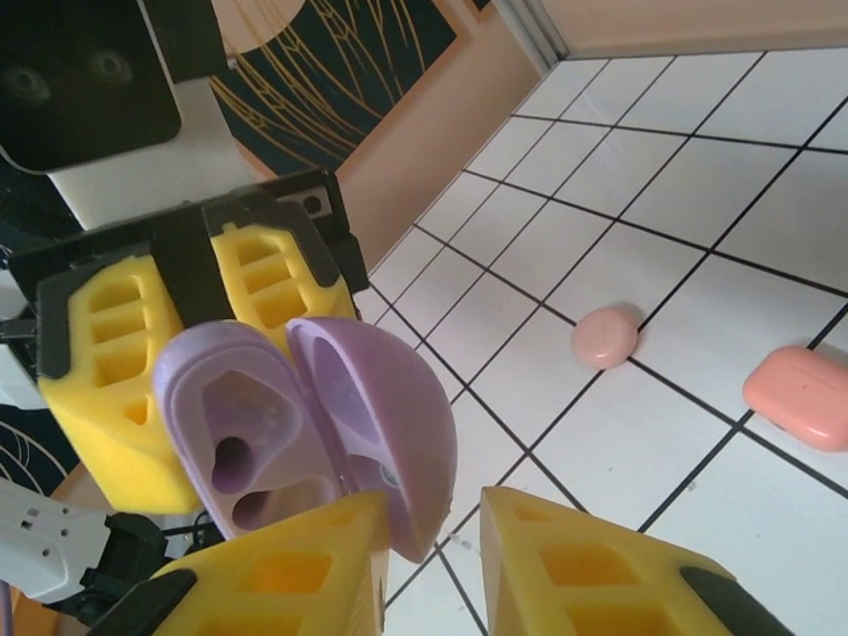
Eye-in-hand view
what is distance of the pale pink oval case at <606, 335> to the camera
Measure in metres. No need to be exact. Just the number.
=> 0.38
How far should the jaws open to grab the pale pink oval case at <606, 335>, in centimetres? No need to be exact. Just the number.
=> 5
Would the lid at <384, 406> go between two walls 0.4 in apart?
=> no
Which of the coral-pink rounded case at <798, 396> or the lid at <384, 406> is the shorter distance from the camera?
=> lid
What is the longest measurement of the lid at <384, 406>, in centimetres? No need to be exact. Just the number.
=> 4
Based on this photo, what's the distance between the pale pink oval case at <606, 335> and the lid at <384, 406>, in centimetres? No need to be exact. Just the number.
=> 33
